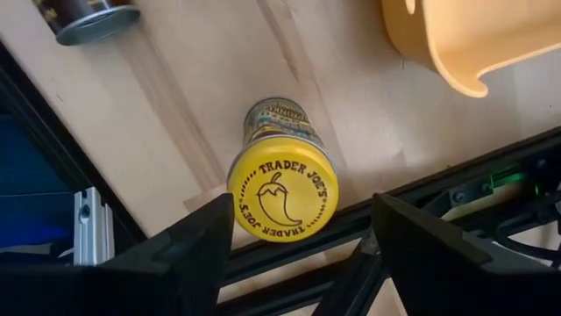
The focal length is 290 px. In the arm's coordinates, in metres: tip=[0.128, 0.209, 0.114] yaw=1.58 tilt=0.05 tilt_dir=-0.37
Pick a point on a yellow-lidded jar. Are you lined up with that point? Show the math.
Yellow-lidded jar: pixel (282, 190)
Spot straight below the gripper: (305, 198)
Error right in the picture: about -0.009 m
Error up in the picture: about 0.003 m
Picture right, in the arm's axes = (cos(yaw), sin(yaw)) = (cos(1.58), sin(1.58)) = (-0.009, 1.000)
Picture up, in the arm's axes = (-sin(yaw), cos(yaw)) = (-1.000, -0.009)
Move = error right * picture right + error up * picture up = -0.009 * (-0.009, 1.000) + 0.003 * (-1.000, -0.009) = (-0.003, -0.009) m
New position = tip + move = (0.128, 0.209) + (-0.003, -0.009) = (0.125, 0.200) m
Distance to move = sqrt((-0.003)^2 + (-0.009)^2) = 0.009 m
Lined up (within 0.02 m)? 0.009 < 0.02, so yes
